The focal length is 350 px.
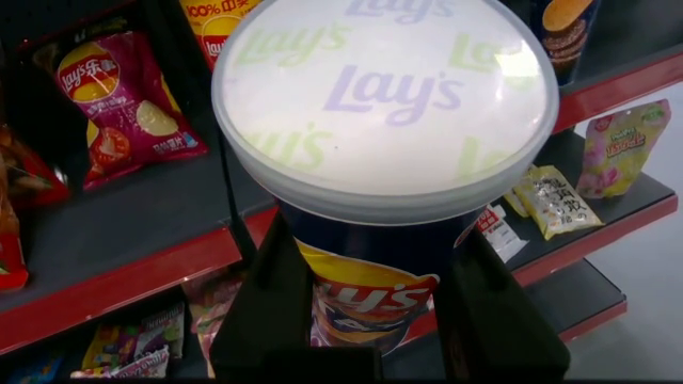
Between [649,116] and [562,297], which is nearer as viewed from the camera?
[649,116]

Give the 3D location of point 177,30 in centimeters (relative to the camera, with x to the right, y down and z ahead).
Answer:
(-22.9, -24.0, 49.3)

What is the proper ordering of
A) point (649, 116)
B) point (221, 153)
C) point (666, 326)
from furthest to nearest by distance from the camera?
point (666, 326)
point (649, 116)
point (221, 153)

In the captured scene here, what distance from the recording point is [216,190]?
0.41 metres

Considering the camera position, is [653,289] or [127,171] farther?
[653,289]

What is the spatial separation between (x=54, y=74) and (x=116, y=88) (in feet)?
0.30

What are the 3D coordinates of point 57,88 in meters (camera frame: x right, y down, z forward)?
(-0.394, -0.155, 0.486)

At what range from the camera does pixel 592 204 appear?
78.8 centimetres

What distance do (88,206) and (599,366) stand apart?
4.117ft

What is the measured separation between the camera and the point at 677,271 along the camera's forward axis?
1.10 m

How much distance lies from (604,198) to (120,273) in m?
0.95

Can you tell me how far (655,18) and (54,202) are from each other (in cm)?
88.9

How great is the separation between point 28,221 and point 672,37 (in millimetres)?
871

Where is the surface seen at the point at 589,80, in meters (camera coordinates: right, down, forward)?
(0.303, -0.142, 0.414)

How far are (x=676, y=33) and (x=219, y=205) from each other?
63.1 cm

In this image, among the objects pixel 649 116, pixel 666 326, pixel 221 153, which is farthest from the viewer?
pixel 666 326

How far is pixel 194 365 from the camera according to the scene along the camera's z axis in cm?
68.8

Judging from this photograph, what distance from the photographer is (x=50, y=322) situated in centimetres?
35.2

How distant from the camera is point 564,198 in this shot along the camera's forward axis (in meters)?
0.79

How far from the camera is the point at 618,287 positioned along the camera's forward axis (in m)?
1.08

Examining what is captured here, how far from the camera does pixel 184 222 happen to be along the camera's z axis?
382 millimetres

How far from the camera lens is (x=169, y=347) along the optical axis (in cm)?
71.1
